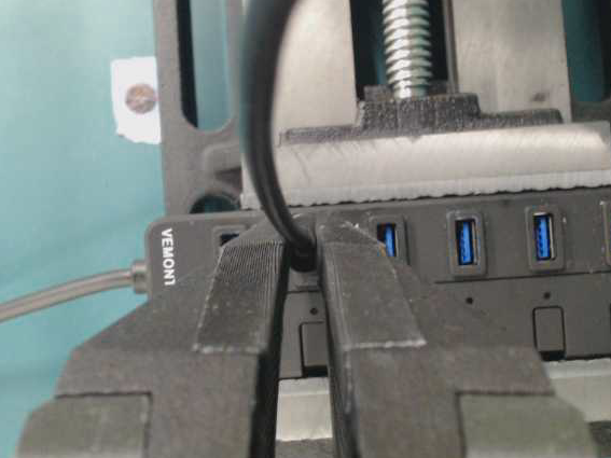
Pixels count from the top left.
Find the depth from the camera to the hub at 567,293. The depth is 186 millimeters.
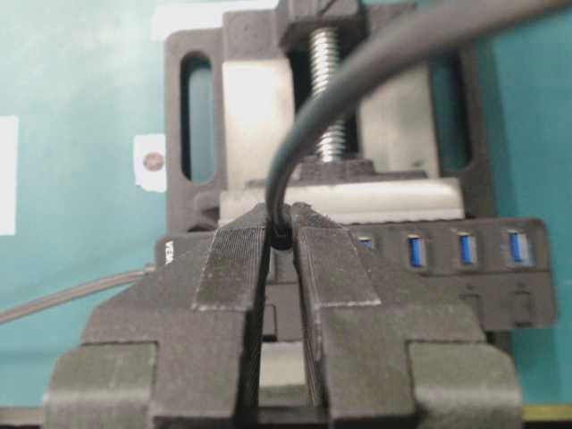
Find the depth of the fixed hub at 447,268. The depth is 235 millimeters.
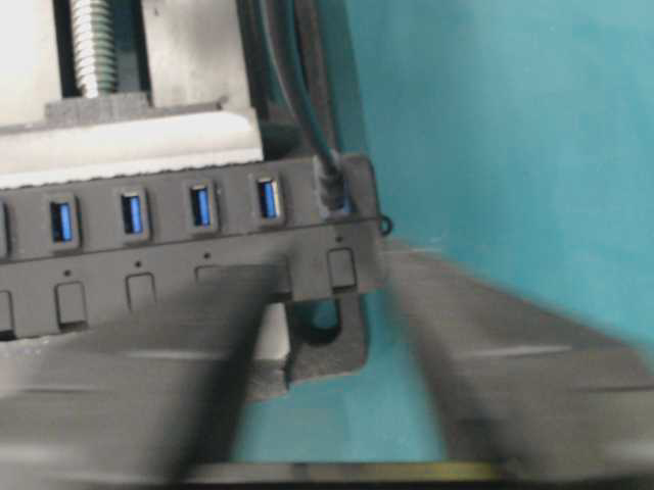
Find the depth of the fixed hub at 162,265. The depth is 201 millimeters.
